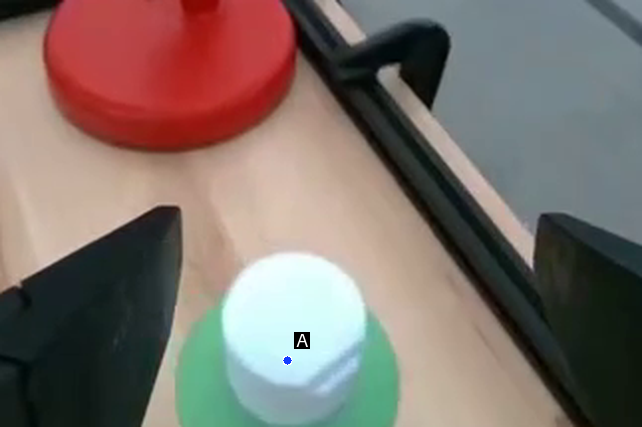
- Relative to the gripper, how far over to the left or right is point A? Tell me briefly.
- 0.013 m to the left or so.
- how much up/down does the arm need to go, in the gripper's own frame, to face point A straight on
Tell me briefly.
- It's 0.025 m down.
